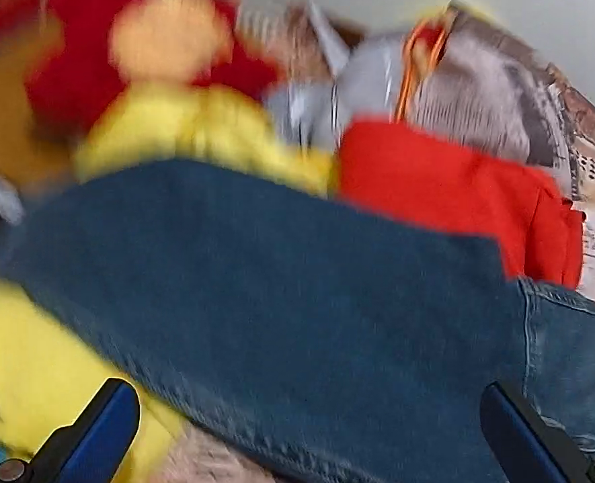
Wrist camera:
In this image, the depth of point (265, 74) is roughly 0.46 m.
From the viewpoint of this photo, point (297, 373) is 0.19 m away.
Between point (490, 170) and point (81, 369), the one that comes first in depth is point (81, 369).
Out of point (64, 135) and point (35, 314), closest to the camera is point (35, 314).
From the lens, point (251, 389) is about 0.18 m away.
